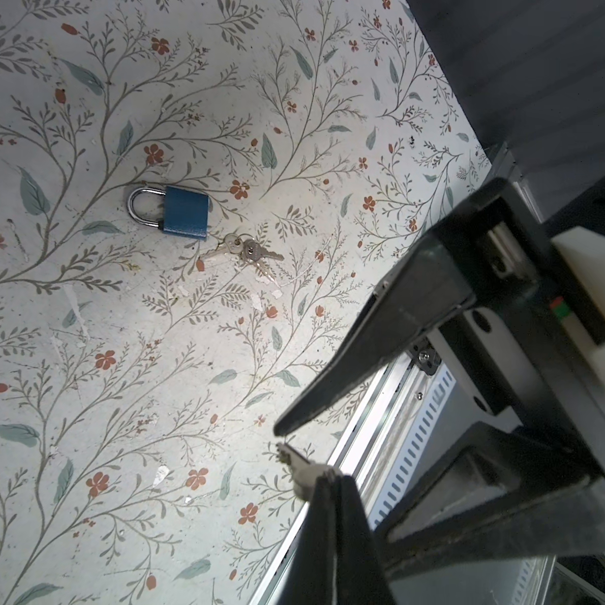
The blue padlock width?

That'd be about 37 millimetres.

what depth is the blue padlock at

291 millimetres from the camera.

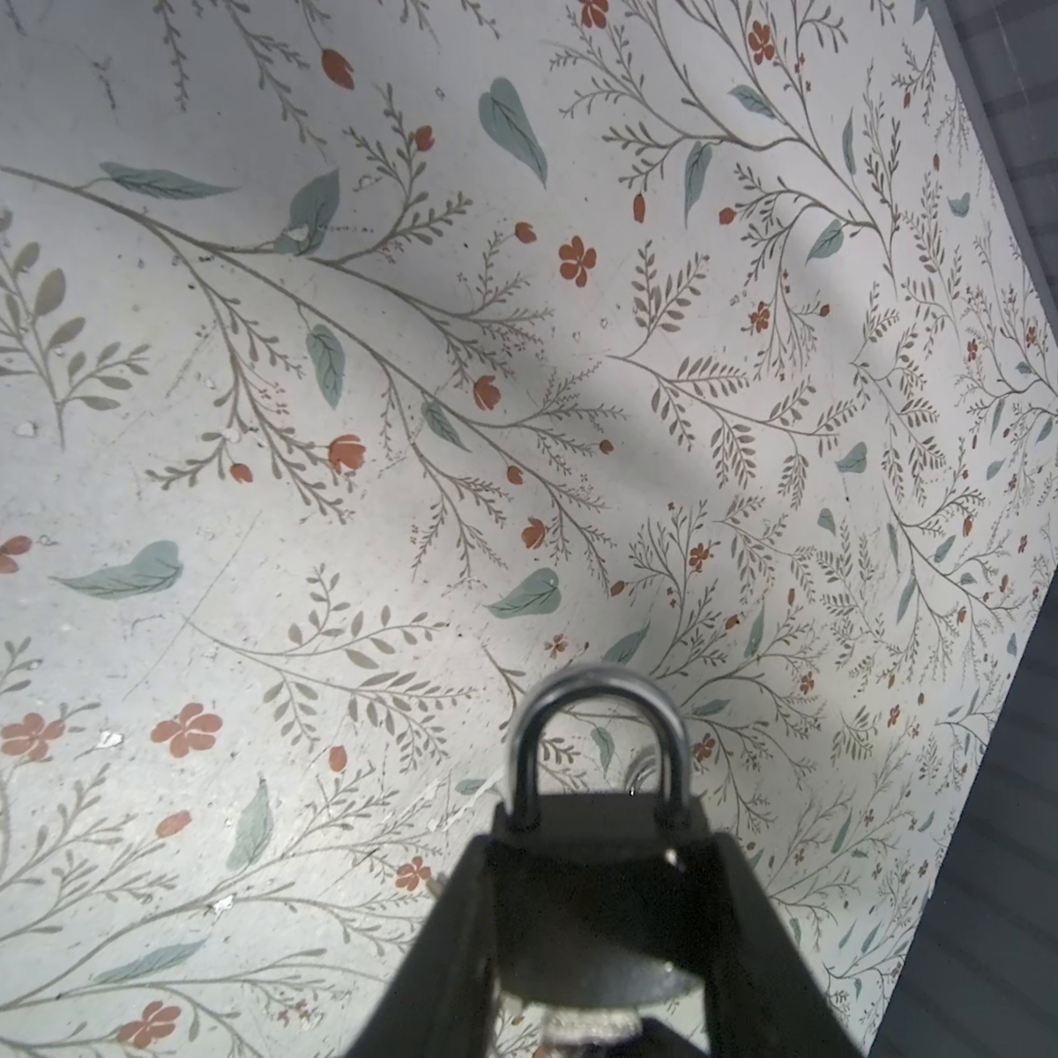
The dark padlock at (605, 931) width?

That'd be about 32 millimetres.

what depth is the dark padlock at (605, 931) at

86 millimetres from the camera.

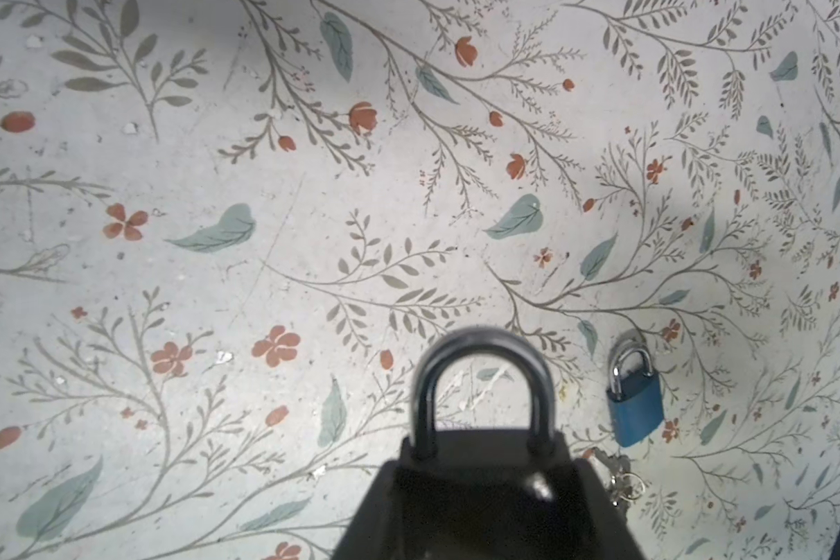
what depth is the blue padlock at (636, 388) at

290 millimetres from the camera.

